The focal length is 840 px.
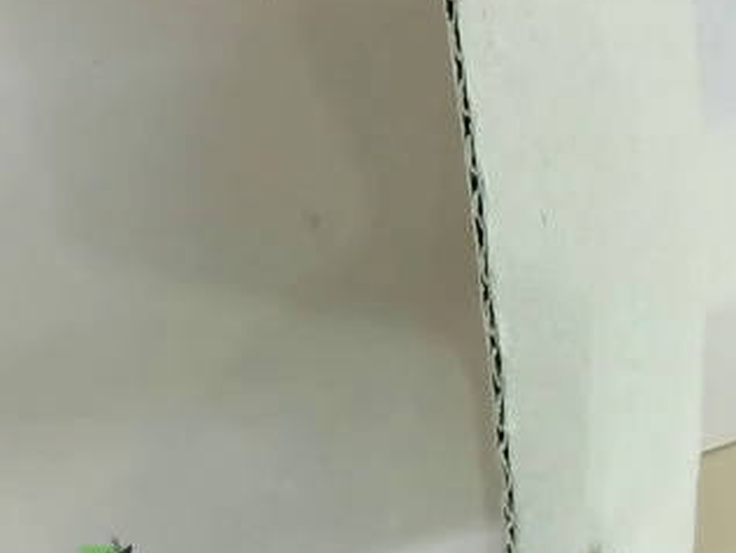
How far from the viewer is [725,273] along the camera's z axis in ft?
1.043

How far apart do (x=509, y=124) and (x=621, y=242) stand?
0.092 ft

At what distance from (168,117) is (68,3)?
48mm

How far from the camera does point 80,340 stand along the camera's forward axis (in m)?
0.264

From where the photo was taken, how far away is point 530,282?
0.126 m

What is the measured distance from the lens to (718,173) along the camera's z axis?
301mm

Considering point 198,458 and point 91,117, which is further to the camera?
point 198,458

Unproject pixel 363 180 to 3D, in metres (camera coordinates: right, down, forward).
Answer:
(-0.001, -0.032, 0.281)

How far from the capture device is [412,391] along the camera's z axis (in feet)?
1.009

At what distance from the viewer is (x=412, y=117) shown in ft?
0.922

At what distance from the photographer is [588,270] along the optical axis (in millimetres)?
130

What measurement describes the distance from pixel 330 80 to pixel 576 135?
156mm

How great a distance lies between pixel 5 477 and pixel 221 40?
16.3 cm

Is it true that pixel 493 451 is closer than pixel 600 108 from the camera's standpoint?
No

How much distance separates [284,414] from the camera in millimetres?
294

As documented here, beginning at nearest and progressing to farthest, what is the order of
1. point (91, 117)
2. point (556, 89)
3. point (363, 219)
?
point (556, 89) → point (91, 117) → point (363, 219)

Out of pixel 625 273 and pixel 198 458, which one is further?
pixel 198 458

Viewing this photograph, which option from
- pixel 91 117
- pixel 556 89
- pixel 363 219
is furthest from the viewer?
pixel 363 219

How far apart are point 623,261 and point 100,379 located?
19.2 cm

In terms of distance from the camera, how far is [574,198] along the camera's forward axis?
12.7 cm

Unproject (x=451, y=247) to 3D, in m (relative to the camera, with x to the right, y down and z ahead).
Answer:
(0.030, -0.011, 0.298)

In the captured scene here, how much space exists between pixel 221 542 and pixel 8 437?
8.9 centimetres

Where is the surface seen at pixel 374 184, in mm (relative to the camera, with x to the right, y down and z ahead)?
(3, -31, 283)
